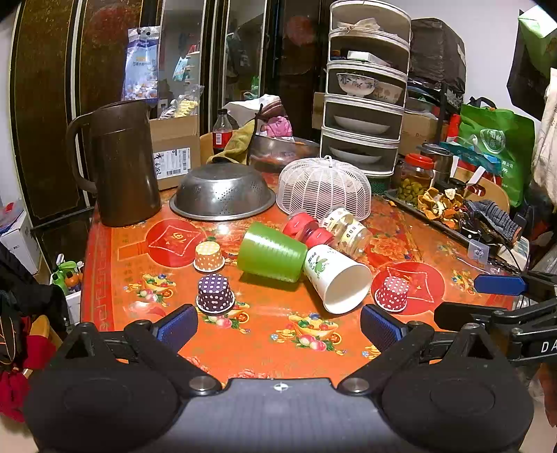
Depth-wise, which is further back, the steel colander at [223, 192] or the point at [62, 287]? That's the point at [62, 287].
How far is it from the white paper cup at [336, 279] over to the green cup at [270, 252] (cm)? About 9.6 cm apart.
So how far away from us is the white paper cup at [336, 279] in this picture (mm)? The depth is 294 mm.
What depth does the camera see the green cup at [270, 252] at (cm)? Looks like 34.2 cm.
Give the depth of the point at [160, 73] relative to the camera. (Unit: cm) The depth is 83.2 cm.
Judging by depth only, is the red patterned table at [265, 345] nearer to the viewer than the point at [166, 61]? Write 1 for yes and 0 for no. 1
